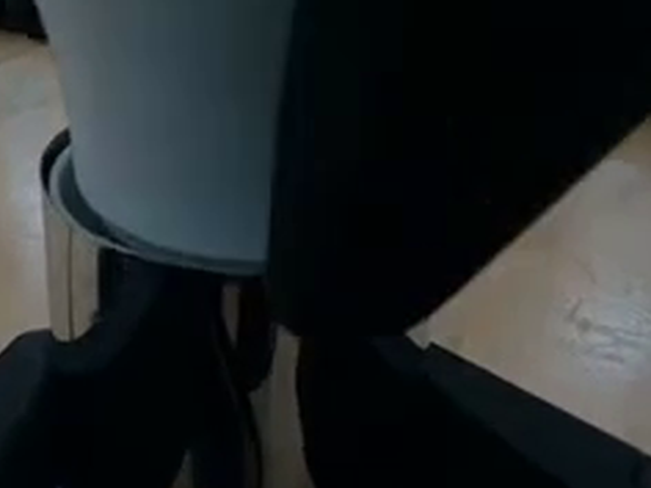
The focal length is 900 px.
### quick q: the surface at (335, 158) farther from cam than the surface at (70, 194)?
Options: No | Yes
No

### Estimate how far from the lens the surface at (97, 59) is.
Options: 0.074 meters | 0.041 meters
0.074 meters

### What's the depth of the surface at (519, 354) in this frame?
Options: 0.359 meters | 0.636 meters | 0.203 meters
0.203 meters

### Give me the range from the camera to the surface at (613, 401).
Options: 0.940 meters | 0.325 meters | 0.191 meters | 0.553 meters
0.191 meters

